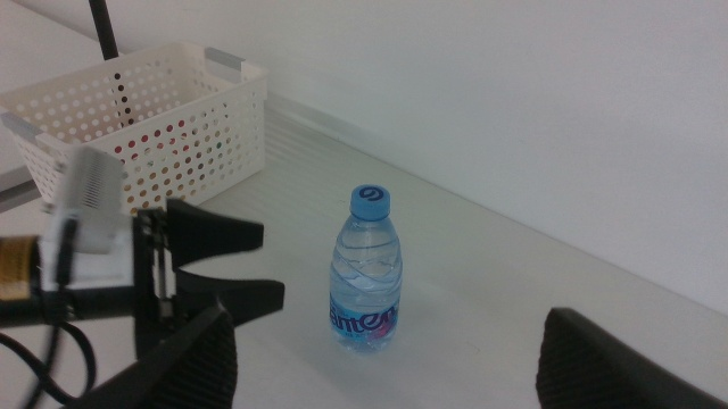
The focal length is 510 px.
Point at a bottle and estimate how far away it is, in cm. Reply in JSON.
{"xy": [365, 273], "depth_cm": 41.7}
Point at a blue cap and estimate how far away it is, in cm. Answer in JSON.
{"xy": [370, 194], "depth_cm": 39.5}
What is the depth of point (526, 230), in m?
0.642
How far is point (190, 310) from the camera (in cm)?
30.5
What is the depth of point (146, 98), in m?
0.736
